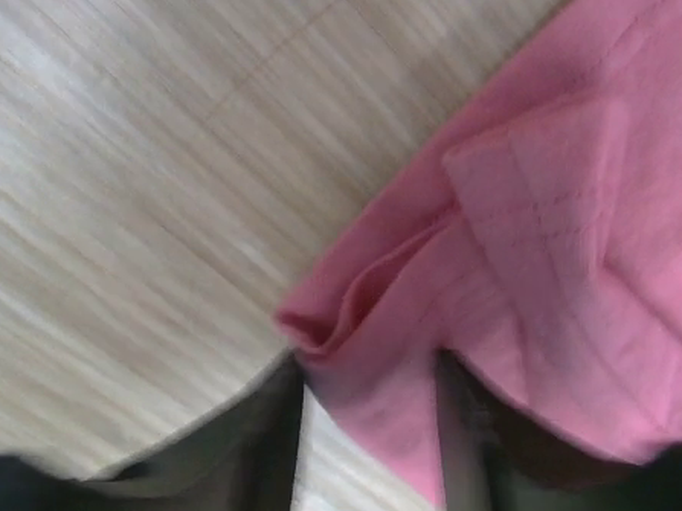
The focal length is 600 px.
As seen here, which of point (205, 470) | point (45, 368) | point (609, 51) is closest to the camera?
point (205, 470)

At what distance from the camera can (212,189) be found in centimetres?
13.6

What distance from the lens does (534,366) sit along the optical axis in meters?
0.153

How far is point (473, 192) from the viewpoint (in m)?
0.135

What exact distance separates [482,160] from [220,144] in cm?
5.7

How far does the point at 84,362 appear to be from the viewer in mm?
151

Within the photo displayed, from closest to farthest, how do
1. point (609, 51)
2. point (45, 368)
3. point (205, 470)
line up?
point (205, 470) → point (609, 51) → point (45, 368)

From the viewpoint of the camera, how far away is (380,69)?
127 mm

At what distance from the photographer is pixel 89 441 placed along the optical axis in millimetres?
159

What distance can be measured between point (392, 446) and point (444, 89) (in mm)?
94

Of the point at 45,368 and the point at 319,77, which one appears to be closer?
the point at 319,77

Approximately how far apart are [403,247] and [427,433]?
55 mm

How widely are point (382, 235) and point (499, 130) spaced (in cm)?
3.5

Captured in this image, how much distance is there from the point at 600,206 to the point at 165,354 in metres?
0.110

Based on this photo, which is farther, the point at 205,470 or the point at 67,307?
the point at 67,307

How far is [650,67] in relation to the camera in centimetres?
12.8

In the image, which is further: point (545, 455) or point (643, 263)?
point (643, 263)

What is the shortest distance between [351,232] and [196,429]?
6.0 centimetres

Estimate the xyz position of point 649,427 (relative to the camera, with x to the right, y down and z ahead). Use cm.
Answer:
(8.8, 4.9, 16.2)

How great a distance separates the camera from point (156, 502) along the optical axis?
46 mm

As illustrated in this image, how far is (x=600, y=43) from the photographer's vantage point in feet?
0.413

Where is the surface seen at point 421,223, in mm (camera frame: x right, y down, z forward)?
(19, -7, 140)

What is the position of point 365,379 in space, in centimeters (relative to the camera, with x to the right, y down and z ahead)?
(0.6, 3.2, 15.2)
